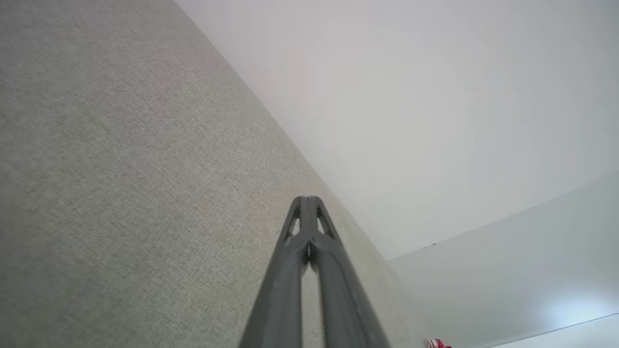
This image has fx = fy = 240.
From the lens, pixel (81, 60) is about 186 mm away.
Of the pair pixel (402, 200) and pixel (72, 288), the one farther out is pixel (402, 200).
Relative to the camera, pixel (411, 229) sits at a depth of 802 mm.
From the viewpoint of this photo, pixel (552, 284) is 920 mm away.
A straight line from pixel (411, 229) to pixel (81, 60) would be 870 mm long.
